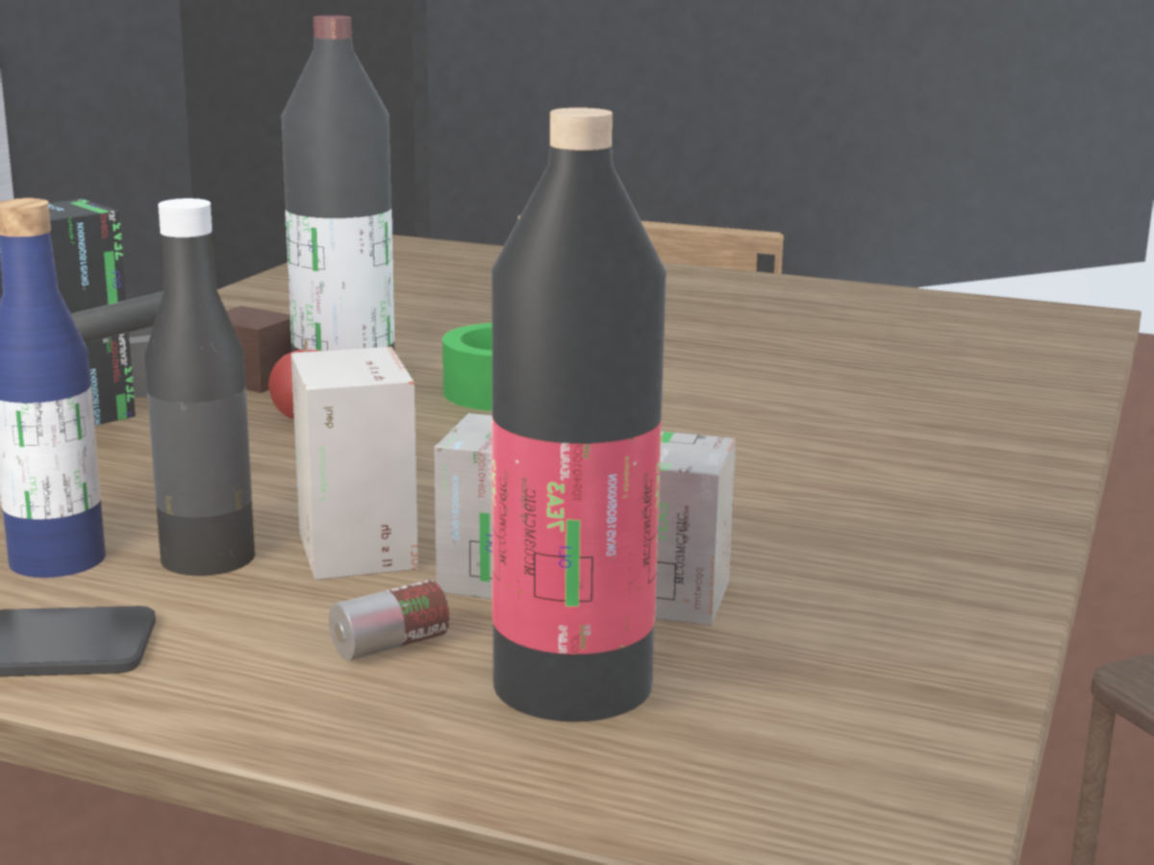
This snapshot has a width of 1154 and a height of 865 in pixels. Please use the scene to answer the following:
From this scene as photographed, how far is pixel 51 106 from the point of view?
420.2cm

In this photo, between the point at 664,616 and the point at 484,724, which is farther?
the point at 664,616

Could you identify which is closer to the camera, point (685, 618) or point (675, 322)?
point (685, 618)

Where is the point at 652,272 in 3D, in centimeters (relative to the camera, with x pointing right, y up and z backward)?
(3.7, 7.8, -77.9)

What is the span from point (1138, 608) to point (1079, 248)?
306.6cm

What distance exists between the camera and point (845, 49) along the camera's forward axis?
5.22 m

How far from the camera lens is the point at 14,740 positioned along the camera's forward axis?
83.6 cm

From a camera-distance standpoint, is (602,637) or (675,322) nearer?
(602,637)

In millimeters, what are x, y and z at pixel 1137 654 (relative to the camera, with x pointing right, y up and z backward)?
(1044, -413, -2966)

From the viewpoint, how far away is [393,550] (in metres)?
1.01

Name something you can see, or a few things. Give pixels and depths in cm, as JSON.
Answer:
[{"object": "battery", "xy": [388, 619], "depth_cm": 89.2}, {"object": "box", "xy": [355, 461], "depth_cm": 98.2}]

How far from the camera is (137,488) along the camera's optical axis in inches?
45.06

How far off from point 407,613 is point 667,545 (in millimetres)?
158

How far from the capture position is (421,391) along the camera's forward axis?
4.500 ft

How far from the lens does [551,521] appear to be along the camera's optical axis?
80.0 centimetres

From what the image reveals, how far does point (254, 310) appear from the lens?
140.0 cm

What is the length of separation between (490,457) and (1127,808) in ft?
6.09

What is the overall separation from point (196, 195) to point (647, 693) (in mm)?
2120
